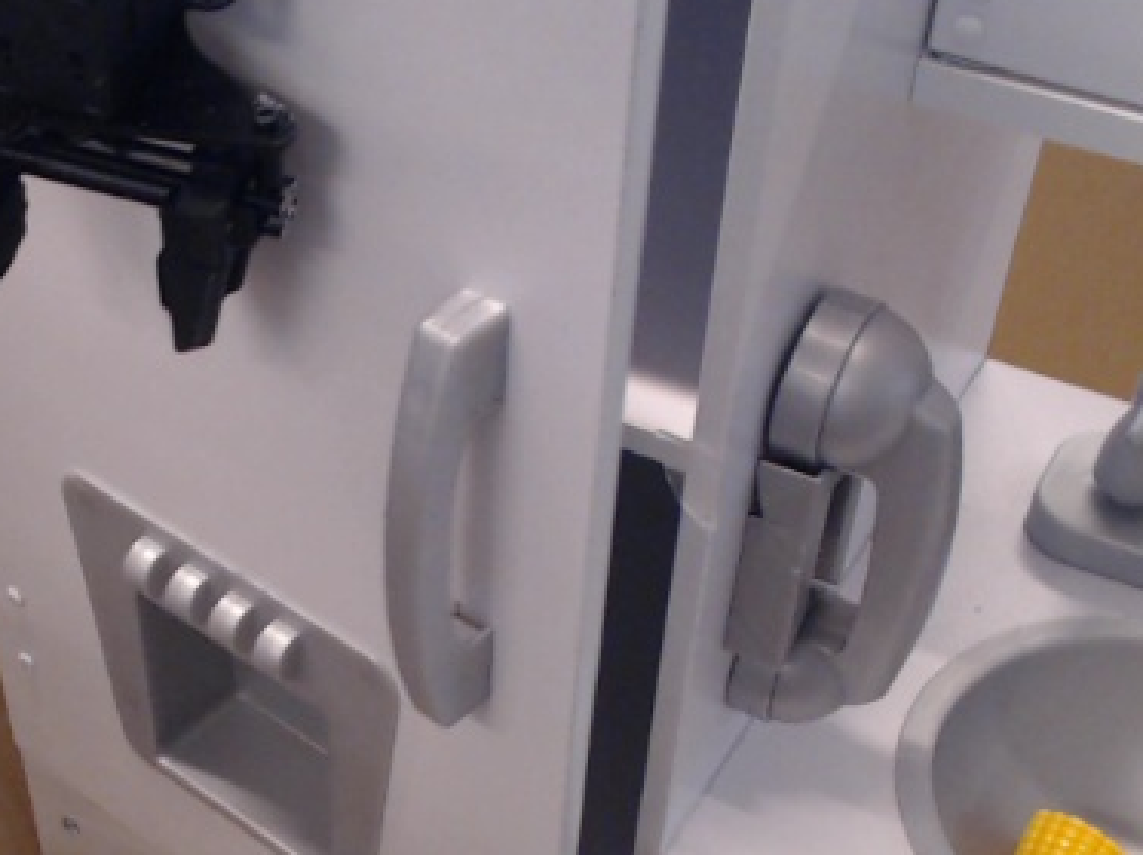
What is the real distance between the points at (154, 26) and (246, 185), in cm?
4.0
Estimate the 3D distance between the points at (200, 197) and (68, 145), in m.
0.037
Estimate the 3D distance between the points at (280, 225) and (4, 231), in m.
0.082
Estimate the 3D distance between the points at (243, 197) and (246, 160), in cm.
0.9
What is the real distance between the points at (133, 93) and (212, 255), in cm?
3.9
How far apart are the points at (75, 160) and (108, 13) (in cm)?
4.6
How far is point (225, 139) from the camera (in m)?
0.402
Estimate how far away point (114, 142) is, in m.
0.427
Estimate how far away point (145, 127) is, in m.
0.404
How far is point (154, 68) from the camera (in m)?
0.414
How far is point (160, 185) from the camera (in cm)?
42.3
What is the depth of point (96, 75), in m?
0.393
